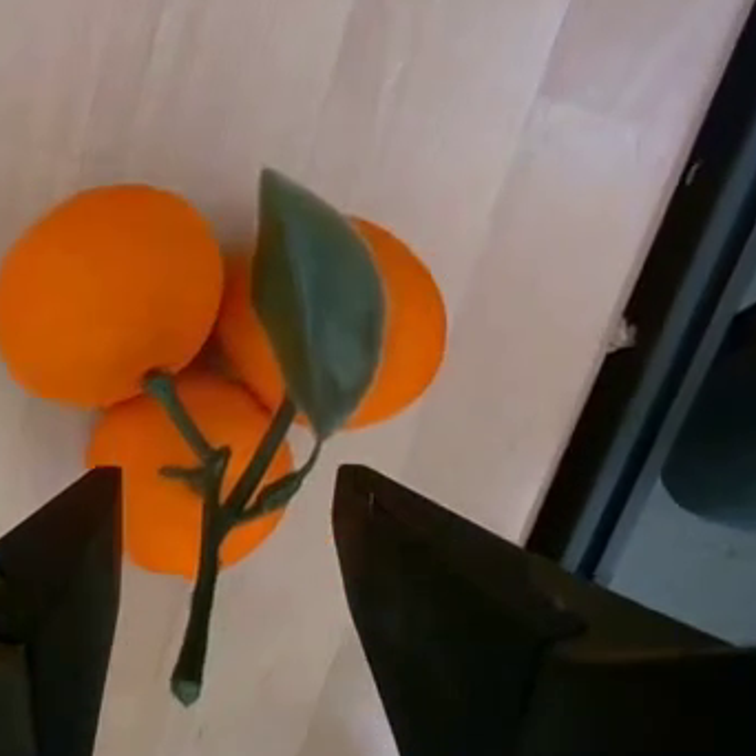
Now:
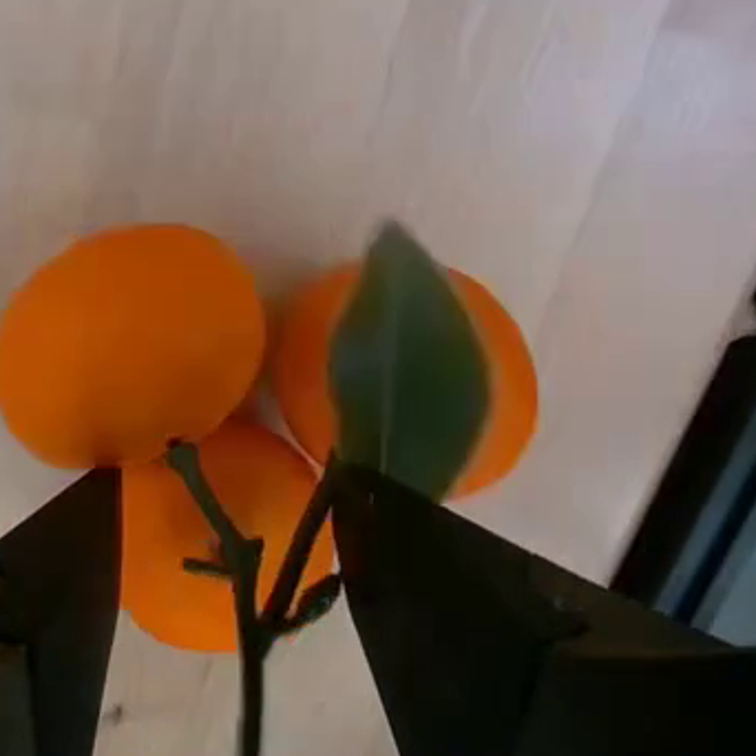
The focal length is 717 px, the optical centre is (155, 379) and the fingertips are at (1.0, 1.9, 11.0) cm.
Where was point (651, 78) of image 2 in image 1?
[534, 127]
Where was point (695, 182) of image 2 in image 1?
[573, 213]
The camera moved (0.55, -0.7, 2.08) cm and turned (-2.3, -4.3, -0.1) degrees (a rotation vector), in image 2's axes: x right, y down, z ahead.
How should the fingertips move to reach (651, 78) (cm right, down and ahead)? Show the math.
In image 1: (534, 127)
Lens distortion: small
Without the rotation = (534, 127) rotated by (2.3, 4.3, 0.1) degrees = (613, 83)
Shift in x = 613 − 651 = -38 px
Pixels from centre = 613 − 155 = 458 px
Depth = (focal length × move right − pixels from centre × move ahead) ÷ shift = (717 × 0.55 − 458 × 2.08) ÷ (-38) = (394.35 − 952.64) ÷ (-38) = -558.29 ÷ (-38) = 14.7 cm
Right of the camera ≈ 10.3 cm
Down from the camera ≈ -6.3 cm
From the fingertips = (right, down, depth) − fingertips = (10.3, -6.3, 14.7) − (1.0, 1.9, 11.0) = (9.3, -8.2, 3.7) cm
Would closing now pinch that exact spot? no
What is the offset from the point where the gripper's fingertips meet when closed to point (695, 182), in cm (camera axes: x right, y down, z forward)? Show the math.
In image 1: (573, 213)
Lens distortion: small
Without the rotation = (573, 213) rotated by (2.3, 4.3, 0.1) degrees = (654, 174)
Shift in x = 654 − 695 = -41 px
Pixels from centre = 654 − 155 = 499 px
Depth = (focal length × move right − pixels from centre × move ahead) ÷ shift = (717 × 0.55 − 499 × 2.08) ÷ (-41) = (394.35 − 1037.92) ÷ (-41) = -643.57 ÷ (-41) = 15.7 cm
Right of the camera ≈ 12.0 cm
Down from the camera ≈ -4.4 cm
From the fingertips = (right, down, depth) − fingertips = (12.0, -4.4, 15.7) − (1.0, 1.9, 11.0) = (11.0, -6.3, 4.7) cm
Would closing now pinch that exact spot? no
